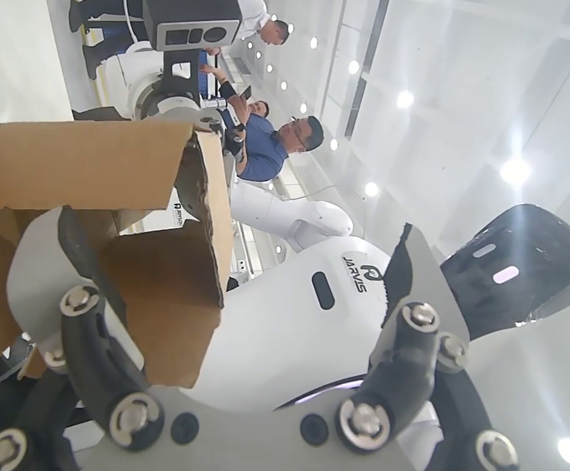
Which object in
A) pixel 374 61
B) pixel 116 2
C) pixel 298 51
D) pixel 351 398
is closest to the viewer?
pixel 351 398

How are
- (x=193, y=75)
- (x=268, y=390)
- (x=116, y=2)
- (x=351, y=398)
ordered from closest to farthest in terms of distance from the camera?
(x=351, y=398)
(x=193, y=75)
(x=268, y=390)
(x=116, y=2)

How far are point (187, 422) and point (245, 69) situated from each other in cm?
741.8

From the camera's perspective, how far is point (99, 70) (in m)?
2.526

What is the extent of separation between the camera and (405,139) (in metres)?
4.673

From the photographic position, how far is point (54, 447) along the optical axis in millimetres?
65

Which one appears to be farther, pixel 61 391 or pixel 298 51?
pixel 298 51

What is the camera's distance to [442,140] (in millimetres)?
4272

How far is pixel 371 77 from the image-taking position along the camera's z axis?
4884 millimetres

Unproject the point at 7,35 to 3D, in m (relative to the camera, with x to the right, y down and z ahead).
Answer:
(-0.396, -0.286, 0.357)

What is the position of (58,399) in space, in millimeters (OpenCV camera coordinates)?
(-58, 42, 72)

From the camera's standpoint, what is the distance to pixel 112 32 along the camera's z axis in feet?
7.210

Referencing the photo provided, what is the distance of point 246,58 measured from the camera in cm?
642.7

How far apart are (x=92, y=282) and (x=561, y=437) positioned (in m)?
4.915

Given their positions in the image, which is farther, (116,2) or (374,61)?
(374,61)

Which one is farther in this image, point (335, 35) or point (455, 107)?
point (335, 35)

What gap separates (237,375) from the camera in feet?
1.470

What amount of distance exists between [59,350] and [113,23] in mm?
3037

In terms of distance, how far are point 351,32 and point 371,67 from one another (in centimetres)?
74.2

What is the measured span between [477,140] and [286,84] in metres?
3.894

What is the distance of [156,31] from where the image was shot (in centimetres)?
18.4

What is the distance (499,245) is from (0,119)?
0.776 meters

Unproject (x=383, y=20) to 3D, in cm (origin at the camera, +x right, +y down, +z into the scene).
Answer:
(151.6, -326.2, 446.3)
